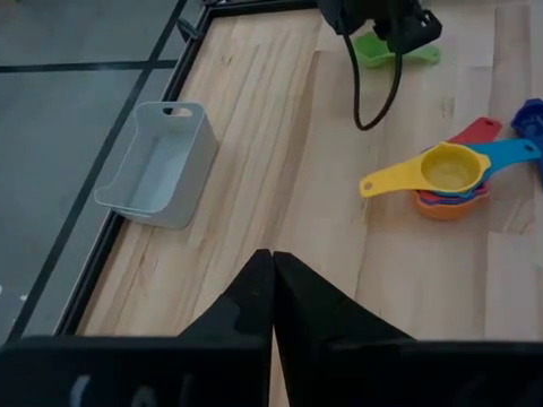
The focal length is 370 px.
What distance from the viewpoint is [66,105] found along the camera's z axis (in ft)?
7.39

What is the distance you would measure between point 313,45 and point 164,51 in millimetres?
1853

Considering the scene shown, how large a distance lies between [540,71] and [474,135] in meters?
0.18

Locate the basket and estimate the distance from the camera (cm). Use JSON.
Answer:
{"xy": [155, 164], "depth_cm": 64.1}

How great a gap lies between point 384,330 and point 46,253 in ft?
6.66

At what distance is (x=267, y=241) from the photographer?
522mm

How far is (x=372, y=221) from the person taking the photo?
1.644ft

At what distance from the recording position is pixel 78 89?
7.543ft

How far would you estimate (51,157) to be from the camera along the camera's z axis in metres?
2.06

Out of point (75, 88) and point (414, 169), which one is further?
point (75, 88)

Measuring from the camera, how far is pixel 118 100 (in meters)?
2.14

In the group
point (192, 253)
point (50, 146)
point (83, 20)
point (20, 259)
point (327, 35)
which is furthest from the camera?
point (83, 20)

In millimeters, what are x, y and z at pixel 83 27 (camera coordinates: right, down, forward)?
(-1425, -1331, 2651)

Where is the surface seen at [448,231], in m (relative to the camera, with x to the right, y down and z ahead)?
(0.219, 0.035, 0.472)

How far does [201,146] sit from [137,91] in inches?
71.51

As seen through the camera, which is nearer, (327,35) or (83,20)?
(327,35)

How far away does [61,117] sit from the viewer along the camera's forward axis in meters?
2.21

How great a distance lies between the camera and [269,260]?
9.6 cm
